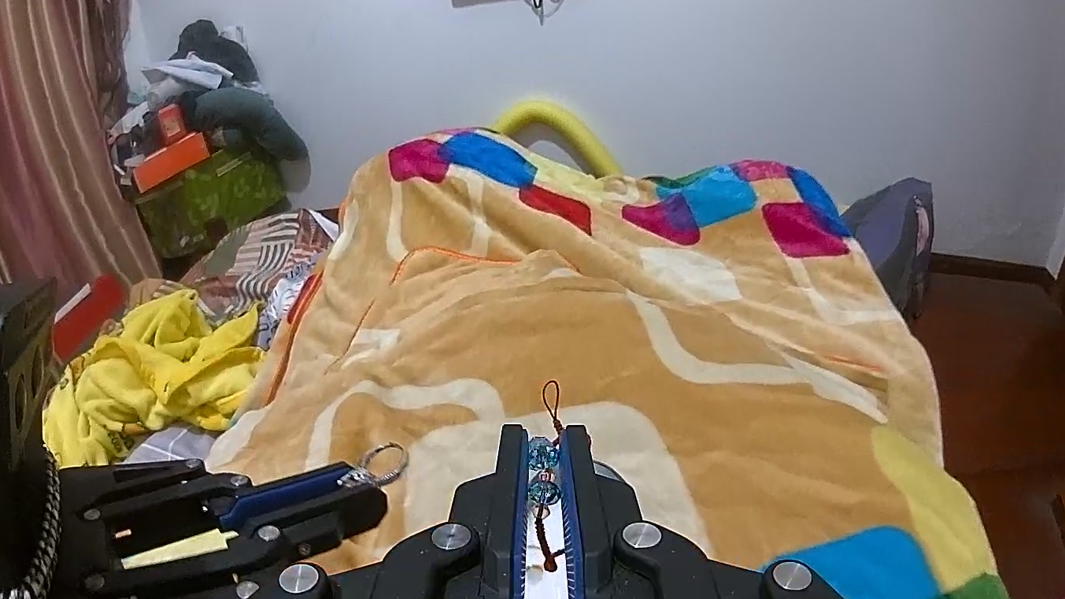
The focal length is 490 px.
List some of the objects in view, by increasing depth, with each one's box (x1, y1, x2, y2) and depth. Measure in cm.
1. dark backpack: [842, 178, 934, 319], 105.1 cm
2. orange box: [133, 132, 210, 193], 121.7 cm
3. yellow foam tube: [493, 100, 623, 177], 139.0 cm

